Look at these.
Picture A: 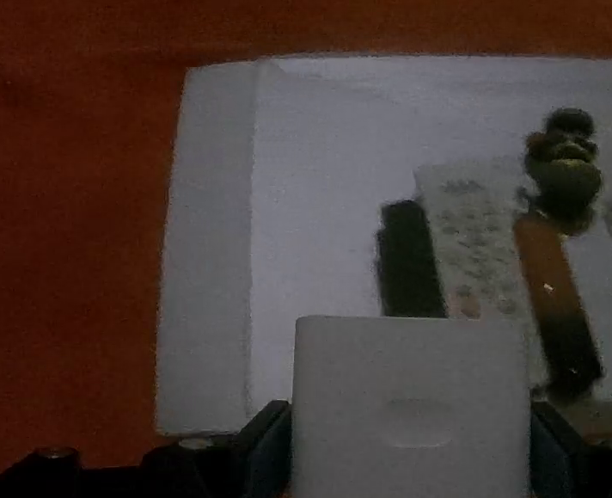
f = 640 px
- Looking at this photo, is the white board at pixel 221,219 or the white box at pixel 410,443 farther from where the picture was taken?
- It's the white board.
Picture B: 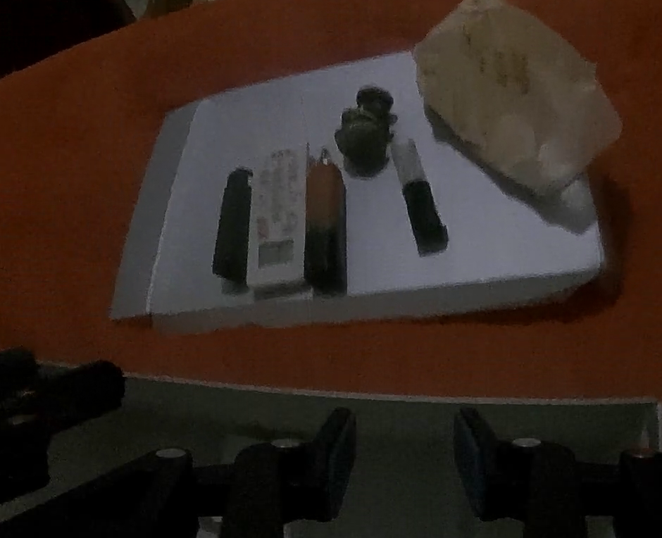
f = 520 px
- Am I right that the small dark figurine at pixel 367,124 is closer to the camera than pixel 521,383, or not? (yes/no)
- no
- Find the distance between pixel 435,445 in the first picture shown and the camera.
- Depth: 5.2 inches.
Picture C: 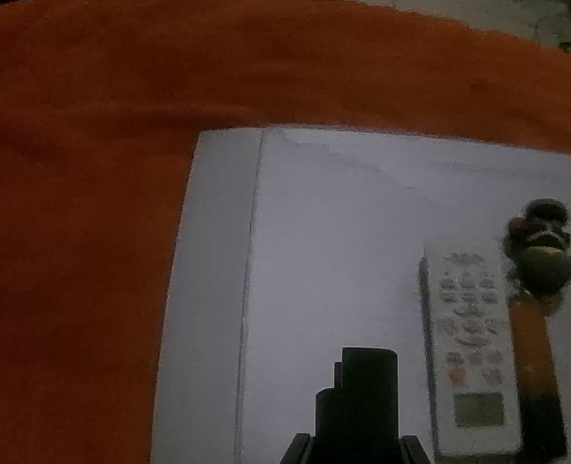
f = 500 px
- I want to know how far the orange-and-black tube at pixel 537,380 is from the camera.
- It's roughly 9.3 inches from the lens.
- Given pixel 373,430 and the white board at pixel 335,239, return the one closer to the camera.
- Pixel 373,430 is nearer the lens.
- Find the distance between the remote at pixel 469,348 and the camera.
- I'd estimate 9.9 inches.
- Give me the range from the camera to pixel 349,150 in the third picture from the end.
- Pixel 349,150 in the third picture from the end sits about 14.8 inches away.
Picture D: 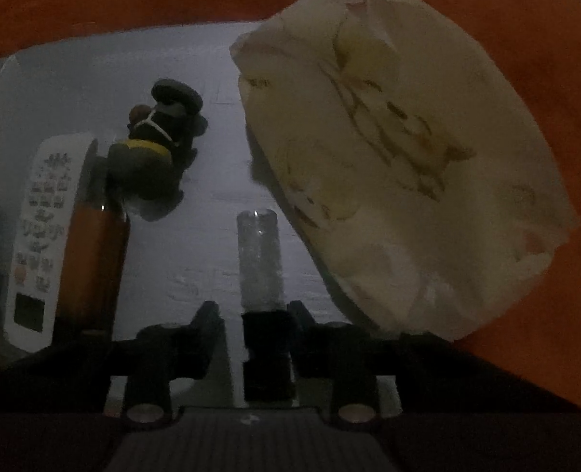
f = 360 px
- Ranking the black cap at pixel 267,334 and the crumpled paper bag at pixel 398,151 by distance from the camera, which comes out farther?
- I think the black cap.
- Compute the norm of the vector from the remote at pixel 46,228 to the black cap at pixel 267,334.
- Roughly 5.2 inches in a straight line.
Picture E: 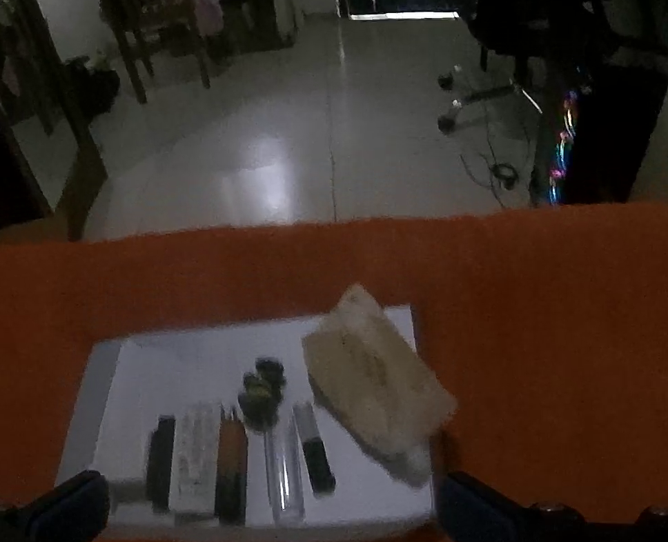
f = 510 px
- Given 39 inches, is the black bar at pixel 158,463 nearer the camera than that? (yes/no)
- yes
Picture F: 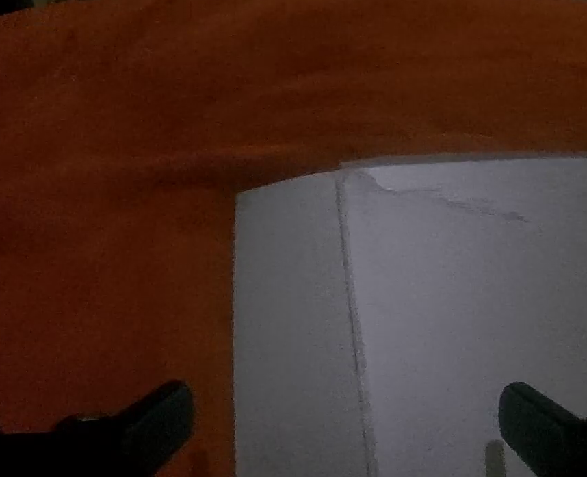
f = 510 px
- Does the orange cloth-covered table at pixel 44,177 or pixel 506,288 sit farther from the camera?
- The orange cloth-covered table at pixel 44,177 is farther.
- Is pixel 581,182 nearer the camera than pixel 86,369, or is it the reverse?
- That would be pixel 86,369.
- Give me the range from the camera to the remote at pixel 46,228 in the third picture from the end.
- It's about 6.4 inches away.
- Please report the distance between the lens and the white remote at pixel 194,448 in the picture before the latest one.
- Looks like 18.2 inches.
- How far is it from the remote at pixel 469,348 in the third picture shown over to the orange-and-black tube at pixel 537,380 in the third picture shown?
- My estimate is 1.7 inches.
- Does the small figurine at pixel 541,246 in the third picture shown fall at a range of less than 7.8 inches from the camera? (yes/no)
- no
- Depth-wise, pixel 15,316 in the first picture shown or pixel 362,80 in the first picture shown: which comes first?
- The nearer one is pixel 15,316 in the first picture shown.
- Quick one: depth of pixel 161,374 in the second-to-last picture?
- That's 21.7 inches.
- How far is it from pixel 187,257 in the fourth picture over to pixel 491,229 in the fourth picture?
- Just about 5.5 inches.
